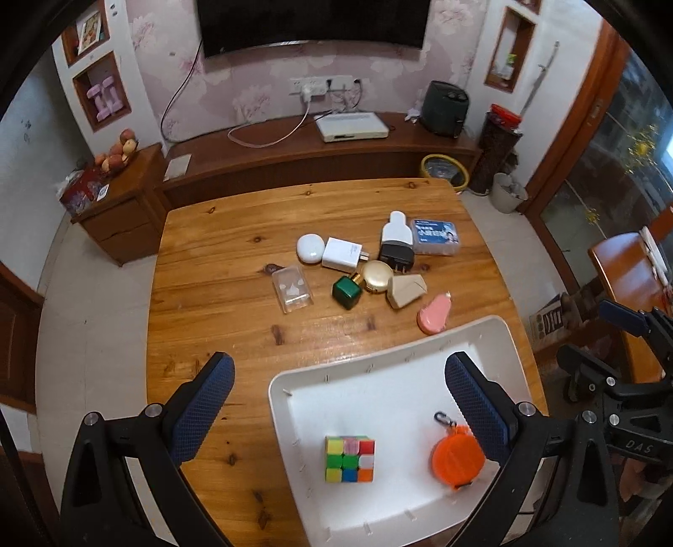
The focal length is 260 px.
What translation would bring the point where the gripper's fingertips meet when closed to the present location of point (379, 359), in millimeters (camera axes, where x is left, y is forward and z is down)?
(-49, 163, 57)

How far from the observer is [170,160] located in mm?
1027

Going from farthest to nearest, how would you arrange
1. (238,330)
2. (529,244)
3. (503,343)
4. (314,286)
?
(529,244) > (314,286) > (238,330) > (503,343)

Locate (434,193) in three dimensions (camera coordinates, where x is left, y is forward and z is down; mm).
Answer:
(-214, 523, -196)

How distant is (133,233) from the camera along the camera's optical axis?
0.965 m

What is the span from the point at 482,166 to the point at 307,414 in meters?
1.628

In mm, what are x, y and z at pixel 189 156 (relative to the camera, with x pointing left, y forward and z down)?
(739, 1026, -624)

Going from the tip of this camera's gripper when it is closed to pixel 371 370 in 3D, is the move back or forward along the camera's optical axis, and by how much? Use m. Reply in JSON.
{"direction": "forward", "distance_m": 0.206}

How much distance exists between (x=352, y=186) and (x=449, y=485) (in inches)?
21.72

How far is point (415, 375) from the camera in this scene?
1.111ft

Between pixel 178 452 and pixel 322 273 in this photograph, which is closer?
pixel 178 452

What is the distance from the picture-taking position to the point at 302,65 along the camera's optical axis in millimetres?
933

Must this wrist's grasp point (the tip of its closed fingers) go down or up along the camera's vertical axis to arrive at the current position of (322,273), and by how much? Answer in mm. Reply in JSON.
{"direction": "up", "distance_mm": 47}

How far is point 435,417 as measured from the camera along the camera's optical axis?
307 mm

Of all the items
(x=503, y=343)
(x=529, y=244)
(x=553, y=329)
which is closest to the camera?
(x=503, y=343)

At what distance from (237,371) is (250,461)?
0.131 metres

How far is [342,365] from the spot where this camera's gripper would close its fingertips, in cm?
15.8

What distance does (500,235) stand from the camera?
1.339 metres

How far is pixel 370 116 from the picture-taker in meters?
1.146

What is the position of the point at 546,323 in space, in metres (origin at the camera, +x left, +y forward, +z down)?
(-1.022, 0.953, 0.205)

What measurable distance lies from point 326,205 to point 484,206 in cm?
142.3

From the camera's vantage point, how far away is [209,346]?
342 millimetres

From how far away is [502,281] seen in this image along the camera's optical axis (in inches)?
16.70

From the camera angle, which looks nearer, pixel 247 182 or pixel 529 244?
pixel 247 182

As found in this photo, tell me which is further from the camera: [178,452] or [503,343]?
[503,343]

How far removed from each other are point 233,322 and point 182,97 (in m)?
1.279

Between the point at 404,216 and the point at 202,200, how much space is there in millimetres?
1069
